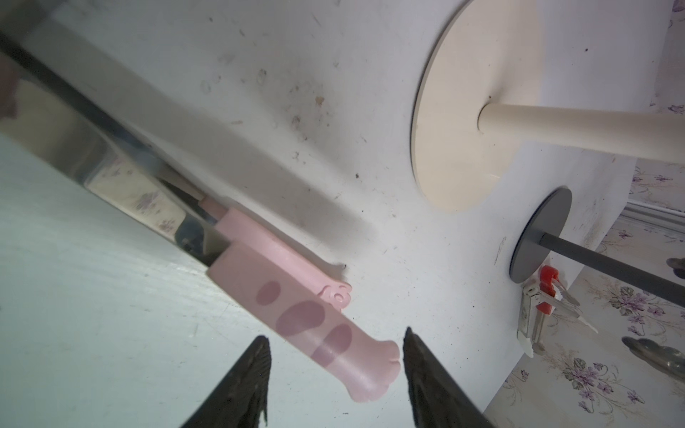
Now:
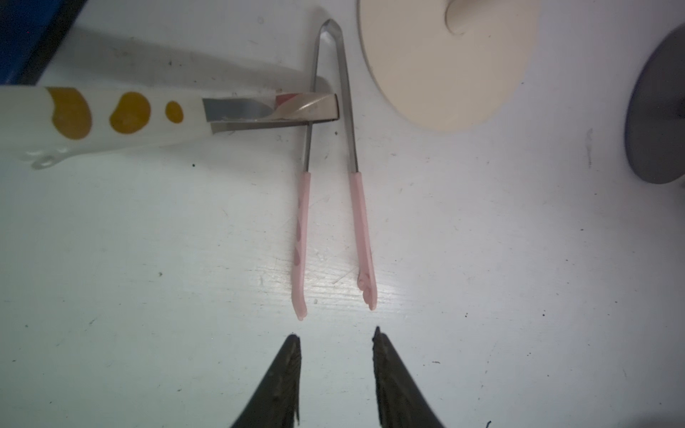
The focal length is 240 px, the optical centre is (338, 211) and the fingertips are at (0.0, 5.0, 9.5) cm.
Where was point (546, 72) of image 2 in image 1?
[504, 188]
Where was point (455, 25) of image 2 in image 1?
[482, 125]
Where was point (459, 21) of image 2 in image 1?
[485, 123]
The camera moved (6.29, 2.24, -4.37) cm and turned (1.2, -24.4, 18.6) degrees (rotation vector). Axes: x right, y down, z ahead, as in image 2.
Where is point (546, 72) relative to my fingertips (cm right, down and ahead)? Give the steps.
In image 1: (504, 188)
Lens distortion: small
Without the rotation = (504, 188) rotated by (-1.2, 24.4, -18.6) degrees = (703, 78)
Shift in x = 703 - 546 = 157 px
Pixels from centre = 703 - 338 = 365 px
Depth = (focal length * move right - pixels from centre * move ahead) / shift = (240 * 6.29 - 365 * (-4.37)) / 157 = (1509.6 - (-1595.05)) / 157 = 3104.65 / 157 = 19.8 cm
Right of the camera ~ 17.2 cm
Down from the camera ~ -10.7 cm
From the fingertips = (right, down, depth) - fingertips = (17.2, -10.7, 19.8) - (0.0, 5.0, 9.5) = (17.2, -15.7, 10.3) cm
Between the fingers? no
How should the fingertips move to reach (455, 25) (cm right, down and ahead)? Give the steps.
In image 1: (482, 125)
Lens distortion: small
Without the rotation = (482, 125) rotated by (-1.2, 24.4, -18.6) degrees = (617, 14)
Shift in x = 617 - 455 = 162 px
Pixels from centre = 617 - 338 = 279 px
Depth = (focal length * move right - pixels from centre * move ahead) / shift = (240 * 6.29 - 279 * (-4.37)) / 162 = (1509.6 - (-1219.23)) / 162 = 2728.83 / 162 = 16.8 cm
Right of the camera ~ 8.2 cm
Down from the camera ~ -12.2 cm
From the fingertips = (right, down, depth) - fingertips = (8.2, -12.2, 16.8) - (0.0, 5.0, 9.5) = (8.2, -17.2, 7.3) cm
Between the fingers? no
